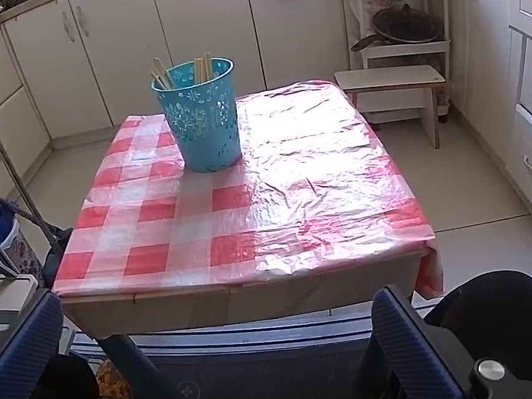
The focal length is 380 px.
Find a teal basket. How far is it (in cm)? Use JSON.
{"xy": [199, 113], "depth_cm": 57.3}
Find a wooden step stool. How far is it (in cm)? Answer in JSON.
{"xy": [371, 80], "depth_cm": 118.5}
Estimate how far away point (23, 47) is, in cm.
155.6
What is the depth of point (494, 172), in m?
1.04
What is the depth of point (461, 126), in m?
1.27
